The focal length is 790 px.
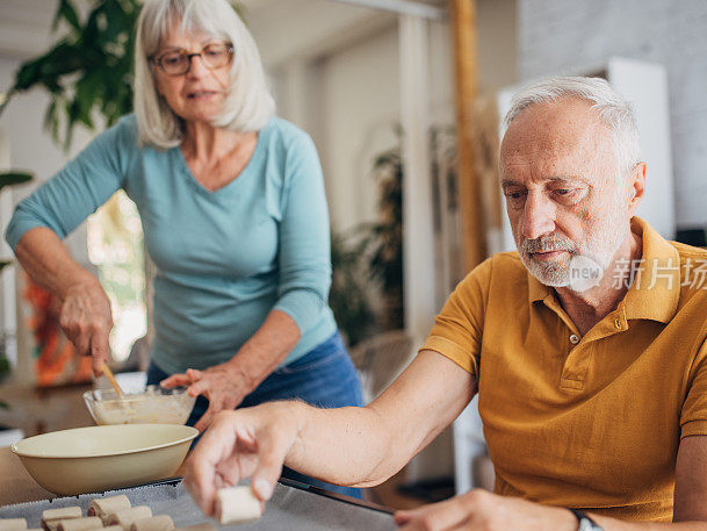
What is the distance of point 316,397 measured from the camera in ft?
5.29

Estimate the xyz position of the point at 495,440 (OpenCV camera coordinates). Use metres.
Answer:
(0.23, 0.28, 1.25)

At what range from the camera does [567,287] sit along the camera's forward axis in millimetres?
1227

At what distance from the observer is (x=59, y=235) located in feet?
5.58

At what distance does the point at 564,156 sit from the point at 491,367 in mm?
368

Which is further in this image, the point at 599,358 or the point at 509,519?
the point at 599,358

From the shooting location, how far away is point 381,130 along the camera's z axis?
6259 millimetres

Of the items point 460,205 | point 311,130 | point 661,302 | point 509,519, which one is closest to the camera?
point 509,519

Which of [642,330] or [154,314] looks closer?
[642,330]

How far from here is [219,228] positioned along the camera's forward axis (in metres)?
1.62

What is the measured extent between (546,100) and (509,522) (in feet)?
2.17

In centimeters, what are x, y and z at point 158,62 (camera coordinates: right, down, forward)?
(-40, -42, 162)

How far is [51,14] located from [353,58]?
98.6 inches

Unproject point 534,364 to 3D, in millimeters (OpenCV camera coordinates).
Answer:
(288, 157, 1242)

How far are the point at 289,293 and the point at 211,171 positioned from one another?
33cm

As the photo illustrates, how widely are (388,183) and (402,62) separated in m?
0.93

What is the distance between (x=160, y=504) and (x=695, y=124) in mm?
3069

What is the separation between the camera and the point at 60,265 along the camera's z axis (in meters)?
1.54

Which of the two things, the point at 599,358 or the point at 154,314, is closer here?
the point at 599,358

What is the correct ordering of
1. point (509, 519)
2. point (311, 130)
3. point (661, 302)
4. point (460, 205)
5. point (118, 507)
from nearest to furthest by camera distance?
point (509, 519) → point (118, 507) → point (661, 302) → point (460, 205) → point (311, 130)

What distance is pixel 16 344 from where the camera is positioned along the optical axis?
22.9 feet

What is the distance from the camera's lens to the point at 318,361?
1.63 meters

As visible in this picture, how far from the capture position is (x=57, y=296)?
148cm
